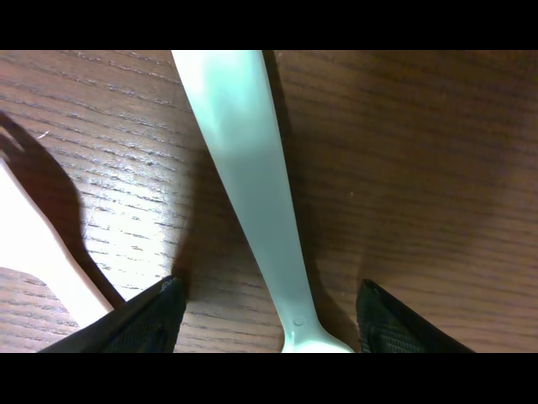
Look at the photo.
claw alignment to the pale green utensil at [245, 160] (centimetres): left 0.6; up 4.9
